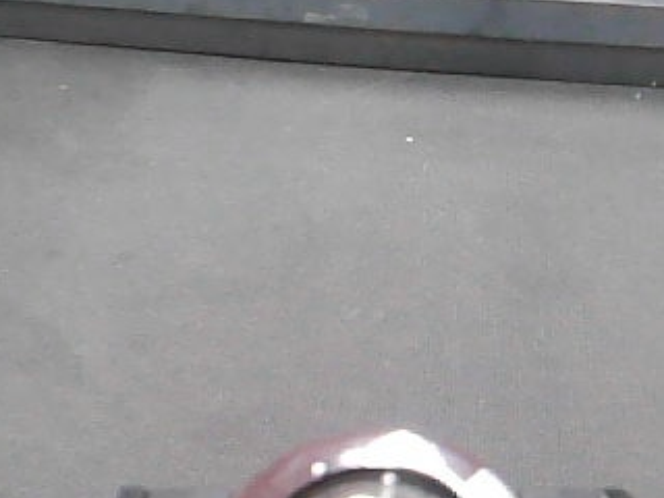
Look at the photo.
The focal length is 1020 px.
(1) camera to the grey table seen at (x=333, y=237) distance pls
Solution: 73.7 centimetres or so.
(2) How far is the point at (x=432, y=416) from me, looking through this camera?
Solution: That's 60.0 centimetres.
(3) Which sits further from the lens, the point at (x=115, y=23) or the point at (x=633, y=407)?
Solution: The point at (x=115, y=23) sits farther back.
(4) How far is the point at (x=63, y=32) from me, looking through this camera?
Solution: 96.0 centimetres or so.
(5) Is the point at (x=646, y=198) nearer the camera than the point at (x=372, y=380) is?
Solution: No.
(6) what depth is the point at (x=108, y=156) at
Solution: It's roughly 81.4 centimetres from the lens.
